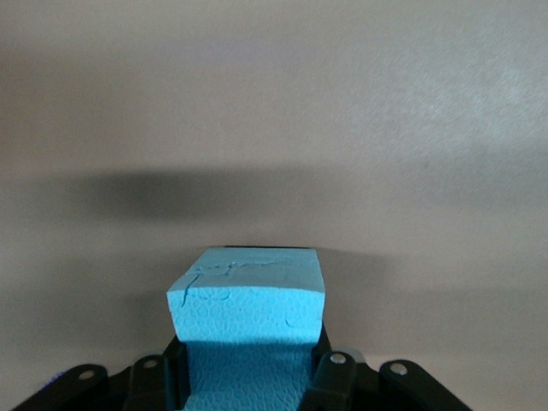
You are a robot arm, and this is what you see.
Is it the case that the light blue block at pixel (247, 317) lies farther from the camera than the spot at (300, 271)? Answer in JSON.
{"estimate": false}
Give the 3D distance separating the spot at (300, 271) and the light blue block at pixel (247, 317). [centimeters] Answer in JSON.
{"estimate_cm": 3.2}
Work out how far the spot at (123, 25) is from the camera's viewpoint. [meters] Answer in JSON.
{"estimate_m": 0.179}
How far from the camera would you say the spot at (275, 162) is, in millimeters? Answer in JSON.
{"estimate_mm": 179}
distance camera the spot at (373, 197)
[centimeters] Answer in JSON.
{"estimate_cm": 17.6}
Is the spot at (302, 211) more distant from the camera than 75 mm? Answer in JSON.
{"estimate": true}
